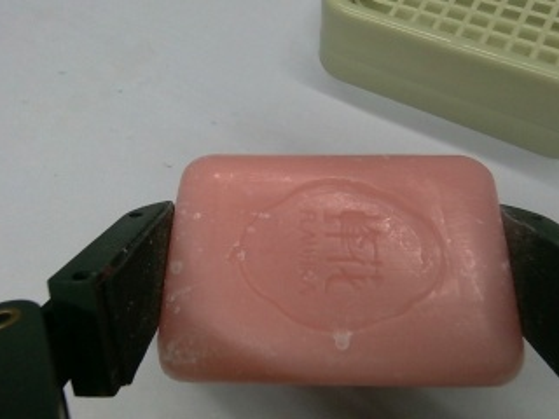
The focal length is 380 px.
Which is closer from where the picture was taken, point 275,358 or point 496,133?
point 275,358

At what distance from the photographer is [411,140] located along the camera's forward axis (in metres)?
0.149

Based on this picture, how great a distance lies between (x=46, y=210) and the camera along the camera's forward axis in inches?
6.22

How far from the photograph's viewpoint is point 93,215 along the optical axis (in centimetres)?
15.4

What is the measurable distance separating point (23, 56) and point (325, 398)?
220mm

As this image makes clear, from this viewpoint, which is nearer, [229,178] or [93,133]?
[229,178]

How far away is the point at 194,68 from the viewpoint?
18.3 centimetres

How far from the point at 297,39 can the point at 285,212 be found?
12.9 centimetres

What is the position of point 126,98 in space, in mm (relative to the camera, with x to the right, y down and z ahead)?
(-71, -52, 180)

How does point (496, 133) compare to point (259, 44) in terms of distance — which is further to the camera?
point (259, 44)

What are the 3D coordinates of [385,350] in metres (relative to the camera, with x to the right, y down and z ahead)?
(0.021, 0.027, 0.073)

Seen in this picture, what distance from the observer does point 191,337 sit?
0.078m

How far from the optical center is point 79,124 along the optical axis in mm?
176

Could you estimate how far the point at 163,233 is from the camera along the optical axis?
87mm

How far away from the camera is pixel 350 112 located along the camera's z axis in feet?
0.523

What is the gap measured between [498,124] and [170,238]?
12.5cm

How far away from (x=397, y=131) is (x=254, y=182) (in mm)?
87

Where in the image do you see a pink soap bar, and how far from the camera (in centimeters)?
(339, 266), 7.9 centimeters
